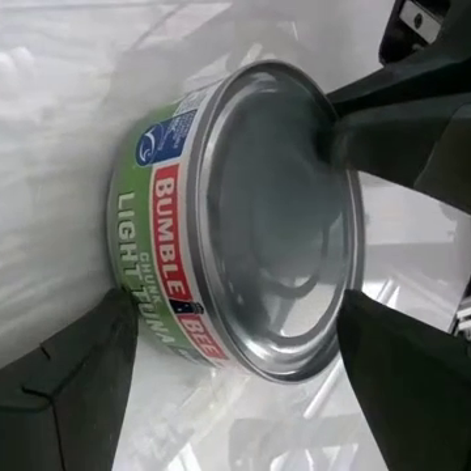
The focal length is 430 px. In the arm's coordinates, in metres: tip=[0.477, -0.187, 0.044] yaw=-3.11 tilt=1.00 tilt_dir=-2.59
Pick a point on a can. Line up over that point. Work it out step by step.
Can: pixel (236, 208)
Going straight down, the gripper lands at: (236, 313)
Offset right in the image ≈ -0.007 m
Offset up in the image ≈ 0.026 m
Image right, in the arm's axes = (cos(yaw), sin(yaw)) = (cos(-3.11), sin(-3.11)) = (-1.000, -0.032)
Image up, in the arm's axes = (-sin(yaw), cos(yaw)) = (0.032, -1.000)
Move = offset right × image right + offset up × image up = -0.007 × (-1.000, -0.032) + 0.026 × (0.032, -1.000) = (0.008, -0.026) m
Goal = tip + move = (0.477, -0.187) + (0.008, -0.026) = (0.485, -0.213) m
Length of the move = √(0.008² + (-0.026)²) = 0.027 m
Lined up before moving (within 0.02 m)? 0.027 ≥ 0.02, so no
